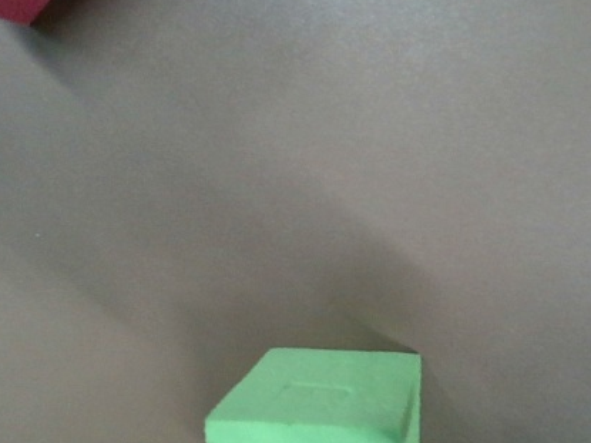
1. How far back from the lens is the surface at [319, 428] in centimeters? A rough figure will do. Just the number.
16
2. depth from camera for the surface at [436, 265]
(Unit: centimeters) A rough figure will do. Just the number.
20
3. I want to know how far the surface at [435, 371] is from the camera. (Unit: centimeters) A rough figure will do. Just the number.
20
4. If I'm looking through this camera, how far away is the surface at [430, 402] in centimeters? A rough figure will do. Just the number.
21
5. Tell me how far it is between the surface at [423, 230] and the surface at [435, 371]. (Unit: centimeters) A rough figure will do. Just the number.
5
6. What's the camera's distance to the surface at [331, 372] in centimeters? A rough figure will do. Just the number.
19
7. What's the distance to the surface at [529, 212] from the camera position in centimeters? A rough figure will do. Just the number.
19
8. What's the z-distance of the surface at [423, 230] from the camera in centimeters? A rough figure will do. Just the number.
20
